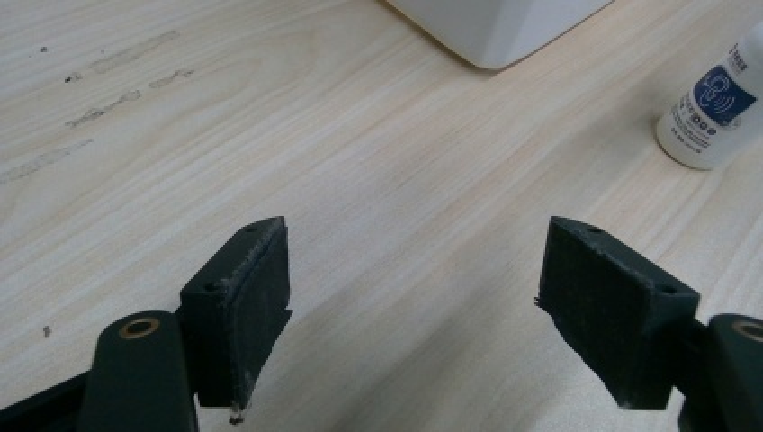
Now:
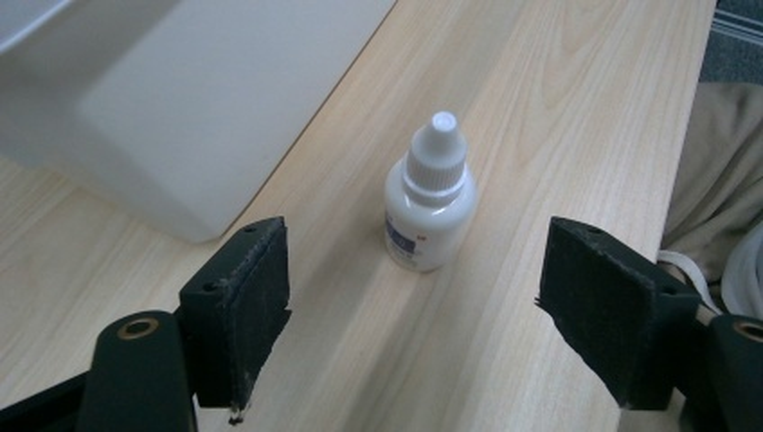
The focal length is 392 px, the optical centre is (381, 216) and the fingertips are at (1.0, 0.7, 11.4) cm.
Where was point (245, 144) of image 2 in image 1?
out of view
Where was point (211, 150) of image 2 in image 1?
out of view
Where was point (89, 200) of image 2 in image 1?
[371, 8]
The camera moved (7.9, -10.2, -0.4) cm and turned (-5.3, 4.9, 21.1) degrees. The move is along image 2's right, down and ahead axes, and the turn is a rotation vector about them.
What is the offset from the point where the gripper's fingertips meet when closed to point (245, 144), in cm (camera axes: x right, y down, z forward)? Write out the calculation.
Same point in image 1: out of view, so can't triangulate
Depth ≈ 15.4 cm
Right of the camera = (x − centre x) × depth / focal length = (245 − 381) × 15.4 / 392 = -5.3 cm
Down from the camera = (y − centre y) × depth / focal length = (144 − 216) × 15.4 / 392 = -2.8 cm
From the fingertips = (right, down, depth) − fingertips = (-5.3, -2.8, 15.4) − (1.0, 0.7, 11.4) = (-6.3, -3.5, 4.0) cm
Between the fingers? no
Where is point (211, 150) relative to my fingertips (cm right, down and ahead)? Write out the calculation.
Same point in image 1: out of view, so can't triangulate
Depth ≈ 13.7 cm
Right of the camera = (x − centre x) × depth / focal length = (211 − 381) × 13.7 / 392 = -5.9 cm
Down from the camera = (y − centre y) × depth / focal length = (150 − 216) × 13.7 / 392 = -2.3 cm
From the fingertips = (right, down, depth) − fingertips = (-5.9, -2.3, 13.7) − (1.0, 0.7, 11.4) = (-6.9, -3.0, 2.3) cm
Between the fingers? no
